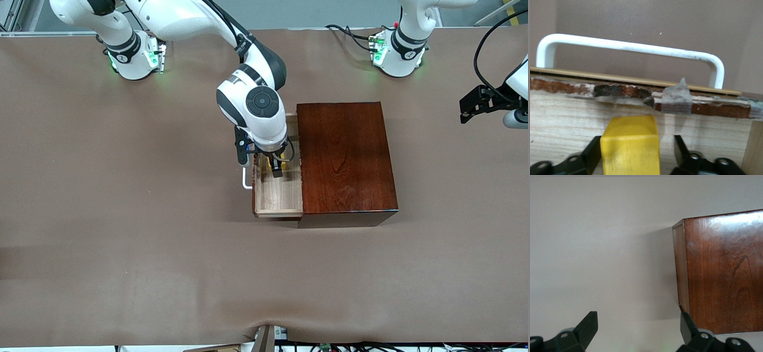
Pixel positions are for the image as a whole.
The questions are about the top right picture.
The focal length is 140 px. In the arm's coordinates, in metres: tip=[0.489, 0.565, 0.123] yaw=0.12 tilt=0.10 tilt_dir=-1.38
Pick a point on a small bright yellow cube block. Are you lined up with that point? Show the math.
Small bright yellow cube block: at (631, 149)
Going straight down, the gripper lands at: (638, 139)
Gap right in the image ≈ -0.004 m
Gap up in the image ≈ 0.021 m, after correcting for the viewing angle (in raw pixels, the point is below the landing spot)
Image right, in the arm's axes = (cos(yaw), sin(yaw)) = (cos(0.12), sin(0.12)) = (0.993, 0.120)
Image up, in the arm's axes = (-sin(yaw), cos(yaw)) = (-0.120, 0.993)
Move = gap right × image right + gap up × image up = -0.004 × (0.993, 0.120) + 0.021 × (-0.120, 0.993) = (-0.006, 0.020) m
Target = tip + move = (0.489, 0.565) + (-0.006, 0.020) = (0.483, 0.585) m
Length of the move = √((-0.006)² + 0.020²) = 0.021 m
Lined up (within 0.02 m)? 0.021 ≥ 0.02, so no
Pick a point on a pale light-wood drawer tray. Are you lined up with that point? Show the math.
Pale light-wood drawer tray: at (574, 116)
Going straight down, the gripper lands at: (638, 139)
Gap right in the image ≈ -0.070 m
Gap up in the image ≈ 0.030 m
Image right, in the arm's axes = (cos(yaw), sin(yaw)) = (cos(0.12), sin(0.12)) = (0.993, 0.120)
Image up, in the arm's axes = (-sin(yaw), cos(yaw)) = (-0.120, 0.993)
Move = gap right × image right + gap up × image up = -0.070 × (0.993, 0.120) + 0.030 × (-0.120, 0.993) = (-0.073, 0.021) m
Target = tip + move = (0.489, 0.565) + (-0.073, 0.021) = (0.416, 0.586) m
Length of the move = √((-0.073)² + 0.021²) = 0.076 m
Lined up (within 0.02 m)? 0.076 ≥ 0.02, so no
